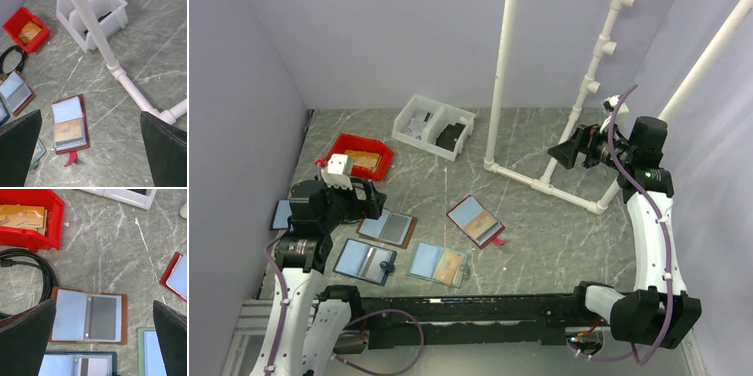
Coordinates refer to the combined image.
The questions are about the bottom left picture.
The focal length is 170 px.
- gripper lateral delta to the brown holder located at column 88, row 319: 3.9 cm to the left
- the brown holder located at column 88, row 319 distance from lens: 33.5 cm
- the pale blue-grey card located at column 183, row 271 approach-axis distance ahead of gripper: 20.0 cm
